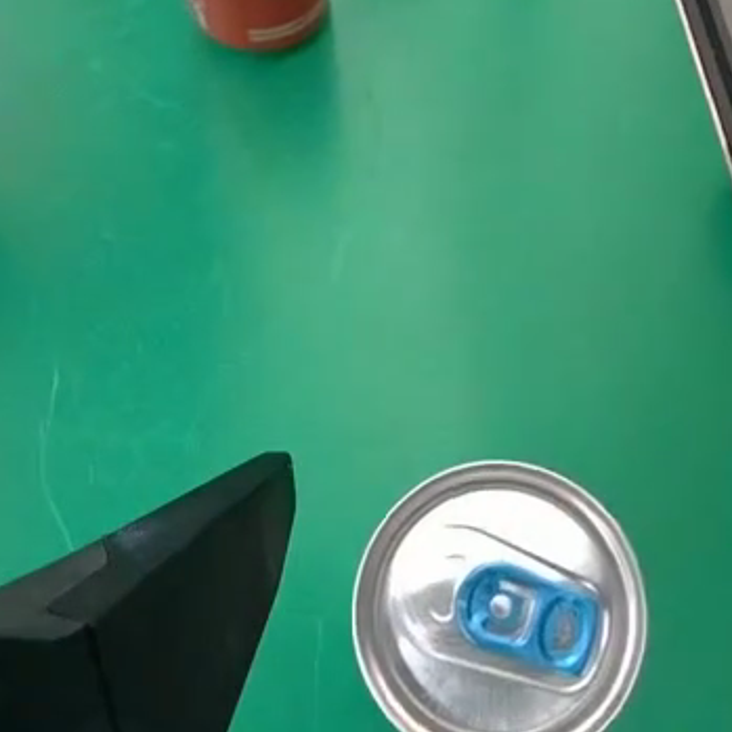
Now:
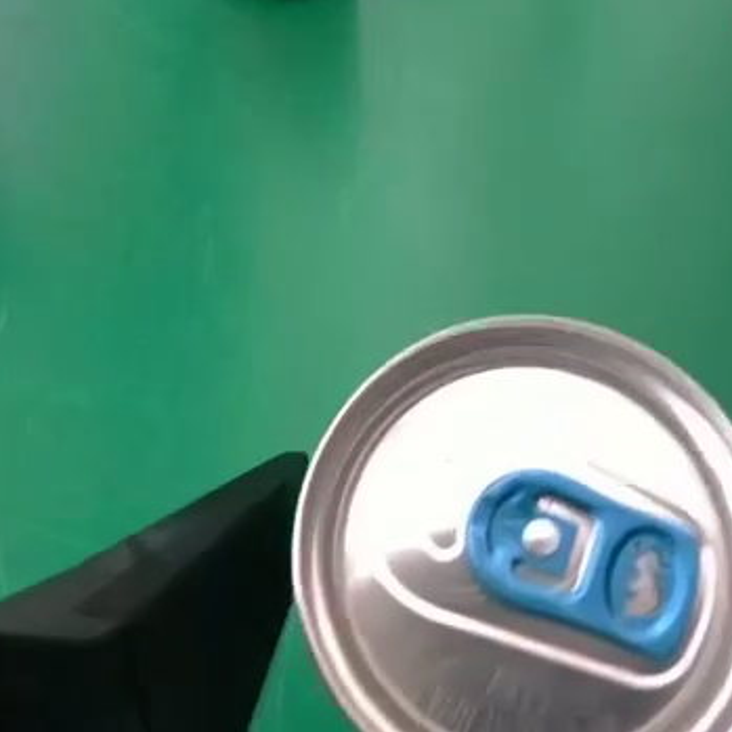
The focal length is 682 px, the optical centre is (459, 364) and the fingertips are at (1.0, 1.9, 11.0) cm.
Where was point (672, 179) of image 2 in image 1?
[620, 207]
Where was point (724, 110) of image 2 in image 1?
[665, 139]
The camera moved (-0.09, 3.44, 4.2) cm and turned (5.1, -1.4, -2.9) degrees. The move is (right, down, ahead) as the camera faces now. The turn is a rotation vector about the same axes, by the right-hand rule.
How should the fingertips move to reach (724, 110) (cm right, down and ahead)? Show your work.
Match in image 1: (665, 139)
Lens distortion: small
Without the rotation = (665, 139) rotated by (-5.1, 1.4, 2.9) degrees = (688, 214)
Shift in y = 214 - 110 = 104 px
Pixels from centre = 214 - 364 = -150 px
Depth = (focal length * move down - pixels from centre * move ahead) / shift = (682 * 3.44 - (-150) * 4.2) / 104 = (2346.08 - (-630)) / 104 = 2976.08 / 104 = 28.6 cm
Right of the camera: about 11.3 cm
Down from the camera: about -10.8 cm
Offset = (right, down, depth) - fingertips = (11.3, -10.8, 28.6) - (1.0, 1.9, 11.0) = (10.3, -12.7, 17.6) cm
Between the fingers? no
